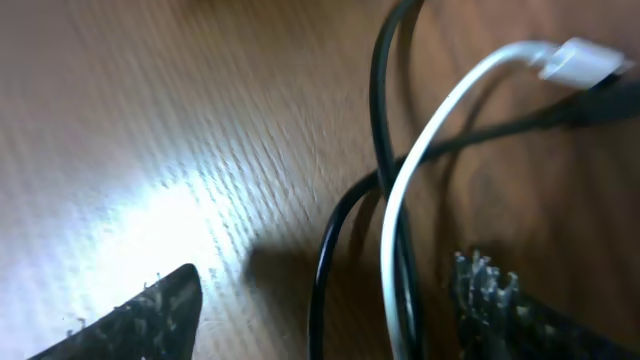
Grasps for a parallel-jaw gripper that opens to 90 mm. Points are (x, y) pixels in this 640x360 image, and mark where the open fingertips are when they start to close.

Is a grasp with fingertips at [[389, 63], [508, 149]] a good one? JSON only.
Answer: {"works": true}

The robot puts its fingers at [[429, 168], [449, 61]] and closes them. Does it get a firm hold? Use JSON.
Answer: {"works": false, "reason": "slips"}

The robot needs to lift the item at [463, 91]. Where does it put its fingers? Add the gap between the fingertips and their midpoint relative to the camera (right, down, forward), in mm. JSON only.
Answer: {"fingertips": [[427, 66], [490, 119]], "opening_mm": 27, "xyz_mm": [47, -28, 106]}

